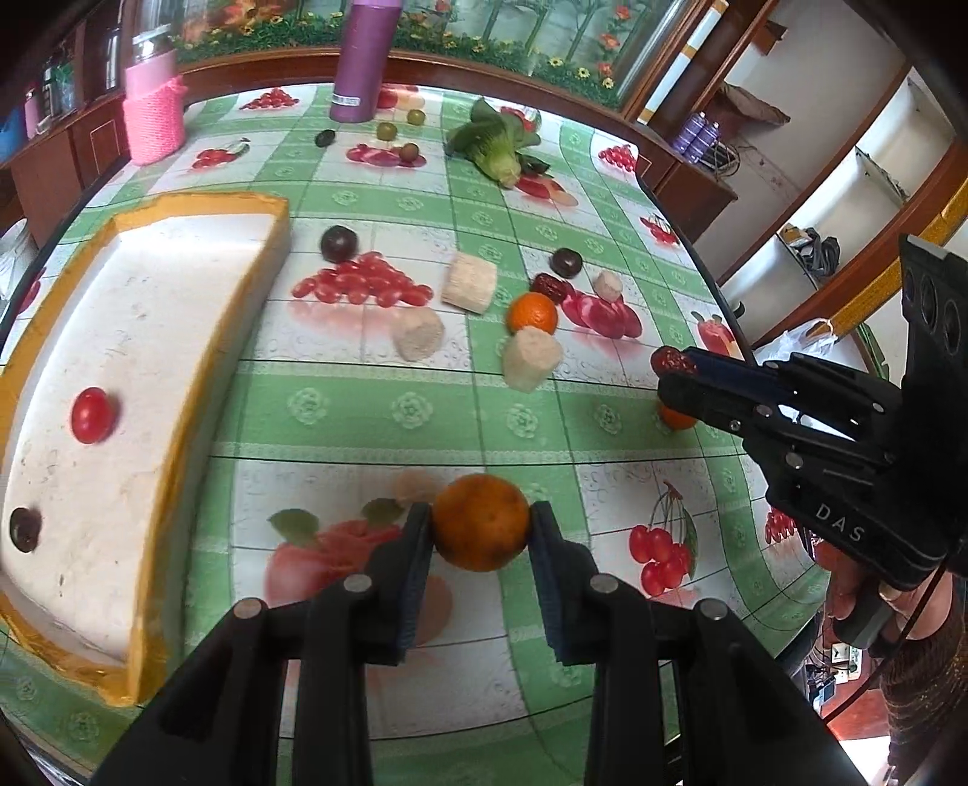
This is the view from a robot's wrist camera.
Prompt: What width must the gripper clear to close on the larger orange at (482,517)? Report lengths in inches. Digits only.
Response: 1.1

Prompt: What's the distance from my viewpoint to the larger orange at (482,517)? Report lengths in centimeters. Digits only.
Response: 10.4

